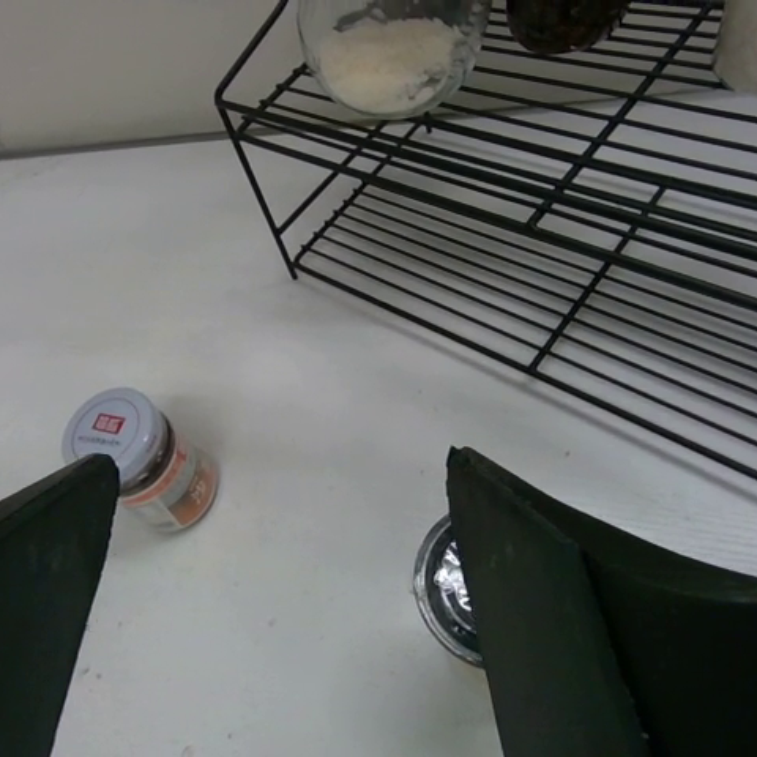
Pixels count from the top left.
In this image, the white printed lid sits on the gripper's left.
Ignoring sideways offset, the silver-lidded jar seen at (437, 582) is ahead of the fingertips along the approach axis by 0.9 centimetres.
Aligning the TCP with the rack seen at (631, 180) requires a shift to the right.
In this image, the depth of the white-lidded jar seen at (167, 477) is roughly 37.8 centimetres.
